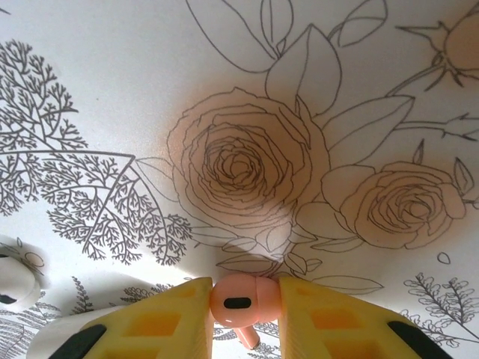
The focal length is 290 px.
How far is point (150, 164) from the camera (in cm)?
7.8
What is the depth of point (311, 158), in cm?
6.9
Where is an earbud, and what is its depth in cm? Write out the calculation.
Location: (236, 301)
Edge pixels: (226, 326), (268, 279)
Size in the image = √((268 − 226)² + (326 − 279)²) = 63 px
Real size ≈ 1.9 cm
Depth = focal length × real size / size in the image = 290 × 1.9 / 63 = 8.7 cm
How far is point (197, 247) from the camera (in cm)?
9.1
